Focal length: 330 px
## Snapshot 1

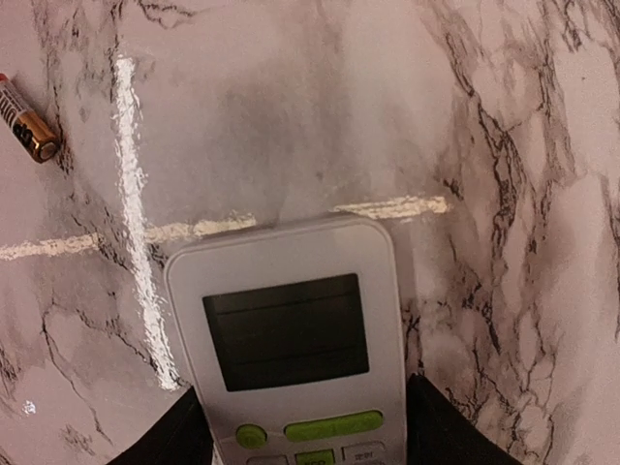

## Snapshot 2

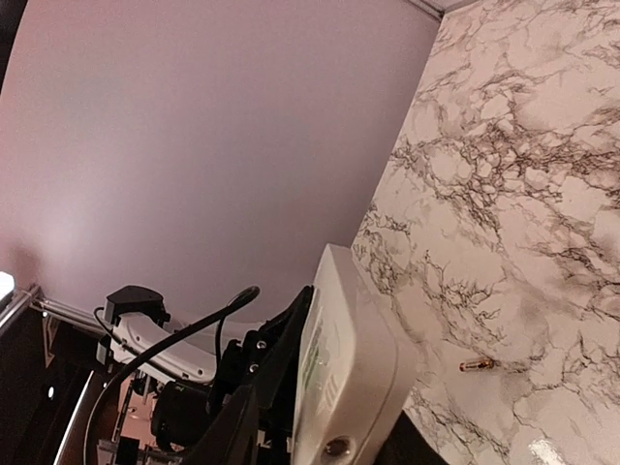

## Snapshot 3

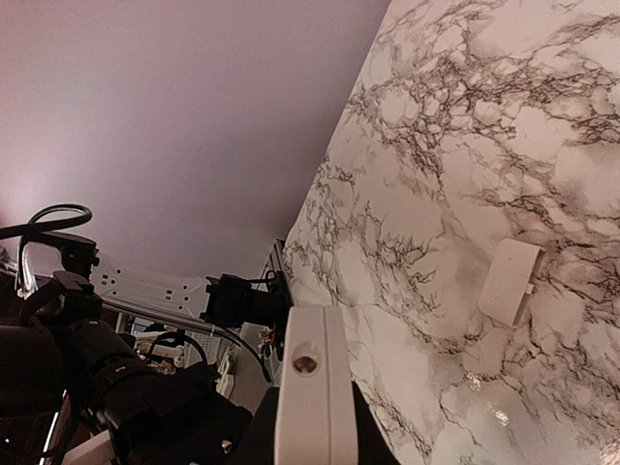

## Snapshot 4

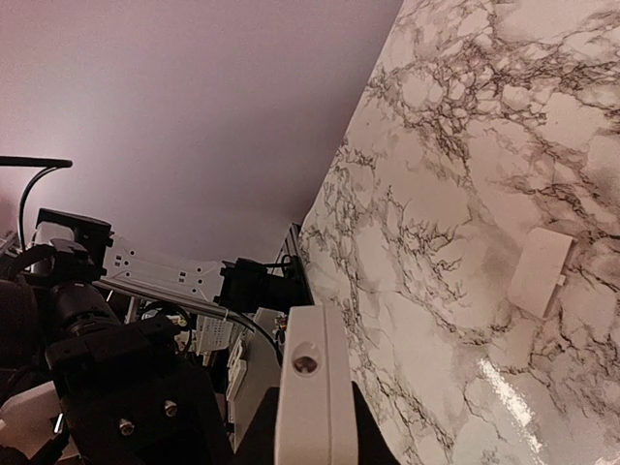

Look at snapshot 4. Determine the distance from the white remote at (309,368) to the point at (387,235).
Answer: ~31.7 centimetres.
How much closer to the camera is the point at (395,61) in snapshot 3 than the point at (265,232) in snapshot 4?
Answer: 30.9 centimetres.
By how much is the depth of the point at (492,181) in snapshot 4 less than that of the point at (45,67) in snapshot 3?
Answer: 25.3 centimetres.
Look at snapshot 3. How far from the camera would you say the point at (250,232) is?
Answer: ~75.2 centimetres.
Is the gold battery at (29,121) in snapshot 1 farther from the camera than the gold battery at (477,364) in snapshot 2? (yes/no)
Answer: No.
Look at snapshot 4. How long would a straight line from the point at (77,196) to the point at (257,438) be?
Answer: ~78.1 centimetres.
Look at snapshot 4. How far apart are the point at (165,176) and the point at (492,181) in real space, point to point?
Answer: ~62.1 centimetres.
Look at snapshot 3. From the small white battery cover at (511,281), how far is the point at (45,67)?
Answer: ~84.0 centimetres.
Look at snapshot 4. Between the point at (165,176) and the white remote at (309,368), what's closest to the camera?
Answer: The white remote at (309,368).
